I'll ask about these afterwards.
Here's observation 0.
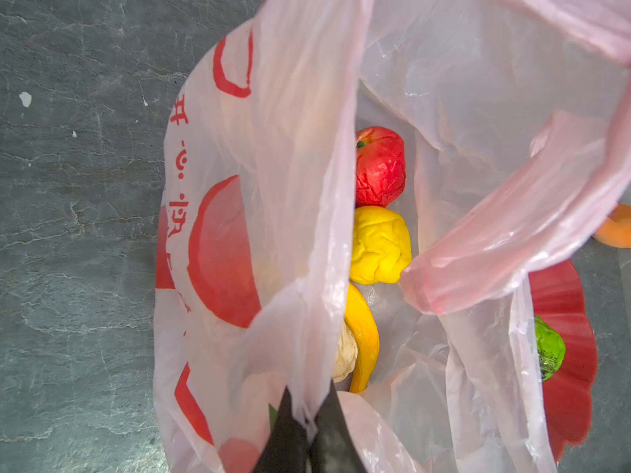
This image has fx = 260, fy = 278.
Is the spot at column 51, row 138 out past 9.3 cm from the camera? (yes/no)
yes
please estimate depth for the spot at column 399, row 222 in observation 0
21.2 cm
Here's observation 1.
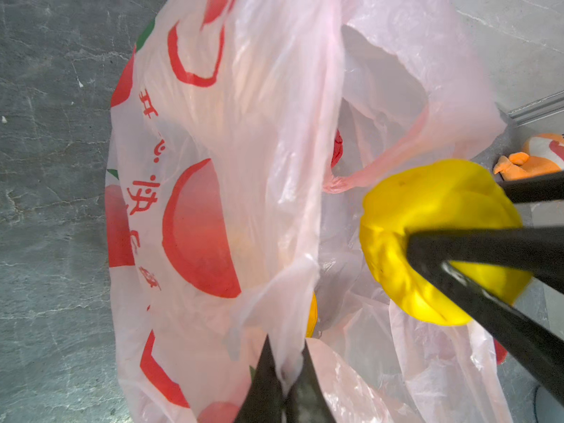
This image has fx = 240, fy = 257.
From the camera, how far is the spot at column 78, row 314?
17.3 cm
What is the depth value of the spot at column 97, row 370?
17.4 cm
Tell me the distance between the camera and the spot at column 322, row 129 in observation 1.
6.0 cm
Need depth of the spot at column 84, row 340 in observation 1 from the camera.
17.2 cm
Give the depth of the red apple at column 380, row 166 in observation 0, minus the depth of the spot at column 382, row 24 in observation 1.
10.0 cm
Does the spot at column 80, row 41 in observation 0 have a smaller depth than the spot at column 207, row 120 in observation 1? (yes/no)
no
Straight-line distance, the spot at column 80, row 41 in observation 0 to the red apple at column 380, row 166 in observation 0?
24.7 cm
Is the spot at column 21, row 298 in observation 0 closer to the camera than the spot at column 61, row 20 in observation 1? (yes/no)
yes
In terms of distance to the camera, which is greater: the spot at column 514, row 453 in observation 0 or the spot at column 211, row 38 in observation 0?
the spot at column 211, row 38 in observation 0
